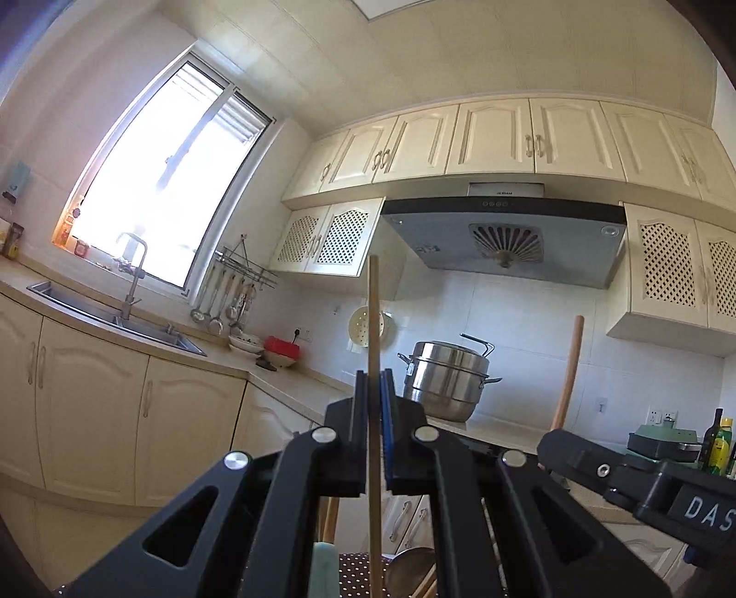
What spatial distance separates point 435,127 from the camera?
1.173 m

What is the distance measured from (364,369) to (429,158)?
110.4cm

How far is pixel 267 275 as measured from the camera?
5.676ft

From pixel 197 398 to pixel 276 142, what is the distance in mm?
1625

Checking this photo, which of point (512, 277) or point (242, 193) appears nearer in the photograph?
point (512, 277)

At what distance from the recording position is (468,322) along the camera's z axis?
1262 mm

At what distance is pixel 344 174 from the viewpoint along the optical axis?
1425 mm

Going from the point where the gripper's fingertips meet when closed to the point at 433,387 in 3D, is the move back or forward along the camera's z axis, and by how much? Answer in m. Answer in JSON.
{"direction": "forward", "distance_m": 0.748}

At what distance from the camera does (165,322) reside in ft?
3.909

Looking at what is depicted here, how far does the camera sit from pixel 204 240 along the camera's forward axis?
4.705 feet

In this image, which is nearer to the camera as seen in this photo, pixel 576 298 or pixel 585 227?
pixel 585 227

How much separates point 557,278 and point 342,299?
3.964 ft

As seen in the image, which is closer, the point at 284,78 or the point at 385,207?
the point at 385,207

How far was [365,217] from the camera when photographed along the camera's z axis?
1387 mm

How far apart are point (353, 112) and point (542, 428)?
2016 mm

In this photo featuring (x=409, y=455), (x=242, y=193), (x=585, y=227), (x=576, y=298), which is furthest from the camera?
(x=242, y=193)

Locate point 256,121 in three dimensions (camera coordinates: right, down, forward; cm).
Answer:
(-79.3, -130.3, 155.5)

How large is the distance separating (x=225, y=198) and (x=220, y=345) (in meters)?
0.895

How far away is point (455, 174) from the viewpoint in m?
1.022

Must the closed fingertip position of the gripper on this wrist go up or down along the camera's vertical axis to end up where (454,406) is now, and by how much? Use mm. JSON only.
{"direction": "down", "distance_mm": 287}

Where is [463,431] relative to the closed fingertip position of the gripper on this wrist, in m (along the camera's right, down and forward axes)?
(0.272, 0.326, 0.604)

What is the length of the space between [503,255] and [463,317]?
14.68 inches

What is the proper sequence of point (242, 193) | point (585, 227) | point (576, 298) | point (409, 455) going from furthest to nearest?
point (242, 193), point (576, 298), point (585, 227), point (409, 455)

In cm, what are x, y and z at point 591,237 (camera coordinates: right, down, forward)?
(71.4, -22.7, 68.5)

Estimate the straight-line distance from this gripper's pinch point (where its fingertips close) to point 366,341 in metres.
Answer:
1.372

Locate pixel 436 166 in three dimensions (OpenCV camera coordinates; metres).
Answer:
(0.287, -0.607, 1.087)

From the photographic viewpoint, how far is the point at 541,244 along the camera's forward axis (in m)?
0.906
